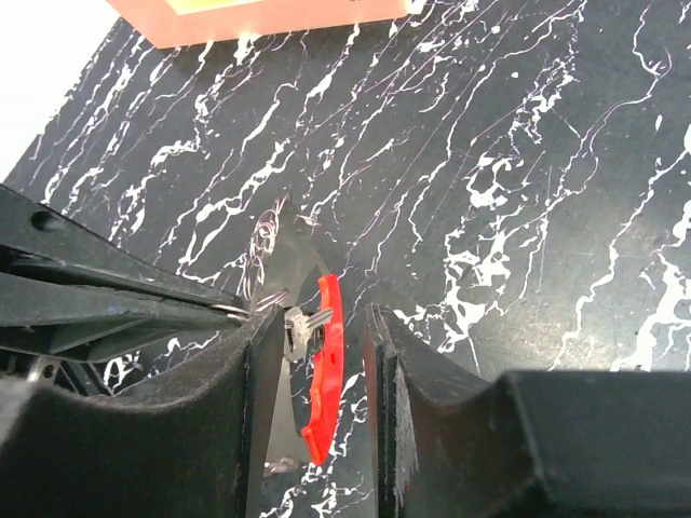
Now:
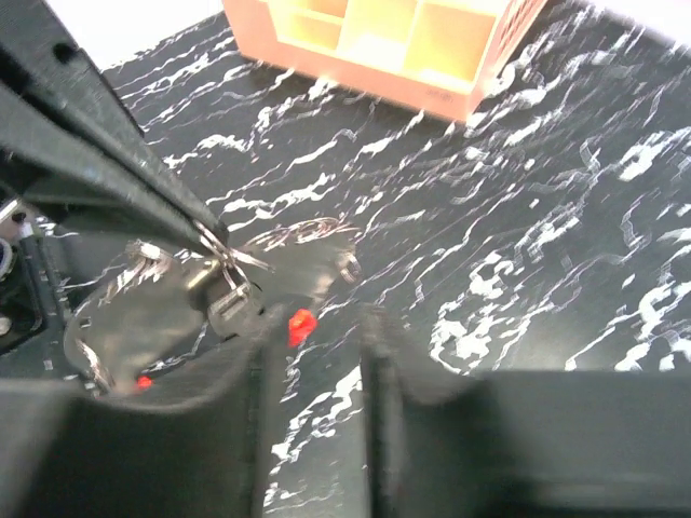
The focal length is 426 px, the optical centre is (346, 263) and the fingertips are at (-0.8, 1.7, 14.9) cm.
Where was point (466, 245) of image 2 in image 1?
[451, 158]
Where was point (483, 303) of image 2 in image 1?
[488, 220]
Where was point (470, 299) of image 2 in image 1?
[472, 220]
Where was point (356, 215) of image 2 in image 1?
[325, 171]
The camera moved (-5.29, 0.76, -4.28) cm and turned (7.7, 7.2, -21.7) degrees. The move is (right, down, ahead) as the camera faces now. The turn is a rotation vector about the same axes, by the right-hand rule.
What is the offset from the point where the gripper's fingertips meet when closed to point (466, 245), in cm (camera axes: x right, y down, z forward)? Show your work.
In image 1: (451, 158)
Lens distortion: small
With the camera's turn undone = (451, 158) rotated by (-7.7, -7.2, 21.7) degrees = (415, 252)
Disparity in x = 415 - 466 = -51 px
Pixels from centre = 415 - 346 = 69 px
Depth = (focal length * move right - pixels from centre * move ahead) / disparity = (426 * (-5.29) - 69 * (-4.28)) / (-51) = (-2253.54 - (-295.32)) / (-51) = -1958.22 / (-51) = 38.4 cm
Right of the camera = (x - centre x) * depth / focal length = (466 - 346) * 38.4 / 426 = 10.8 cm
Down from the camera = (y - centre y) * depth / focal length = (245 - 263) * 38.4 / 426 = -1.6 cm
From the fingertips = (right, down, depth) - fingertips = (10.8, -1.6, 38.4) - (-0.8, 1.7, 14.9) = (11.6, -3.3, 23.5) cm
Would the fingertips close on that exact spot? no
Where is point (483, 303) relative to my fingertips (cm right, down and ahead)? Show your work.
In image 1: (488, 220)
Lens distortion: small
With the camera's turn undone = (488, 220) rotated by (-7.7, -7.2, 21.7) degrees = (427, 321)
Disparity in x = 427 - 483 = -56 px
Pixels from centre = 427 - 346 = 81 px
Depth = (focal length * move right - pixels from centre * move ahead) / disparity = (426 * (-5.29) - 81 * (-4.28)) / (-56) = (-2253.54 - (-346.68)) / (-56) = -1906.86 / (-56) = 34.1 cm
Right of the camera = (x - centre x) * depth / focal length = (483 - 346) * 34.1 / 426 = 11.0 cm
Down from the camera = (y - centre y) * depth / focal length = (303 - 263) * 34.1 / 426 = 3.2 cm
From the fingertips = (right, down, depth) - fingertips = (11.0, 3.2, 34.1) - (-0.8, 1.7, 14.9) = (11.8, 1.5, 19.2) cm
Would the fingertips close on that exact spot? no
